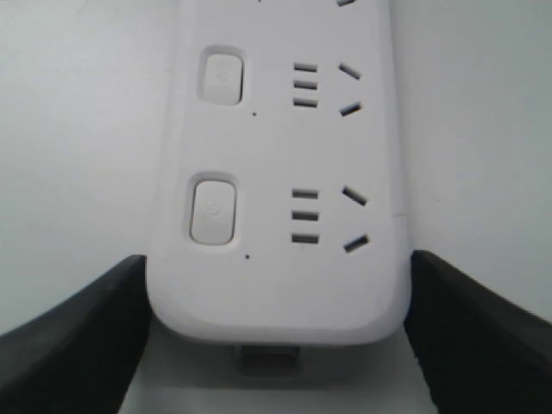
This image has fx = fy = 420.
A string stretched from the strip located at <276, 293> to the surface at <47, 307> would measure 7.0 cm.
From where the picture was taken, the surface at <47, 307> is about 12.6 cm away.
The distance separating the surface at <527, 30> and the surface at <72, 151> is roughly 19.4 cm.
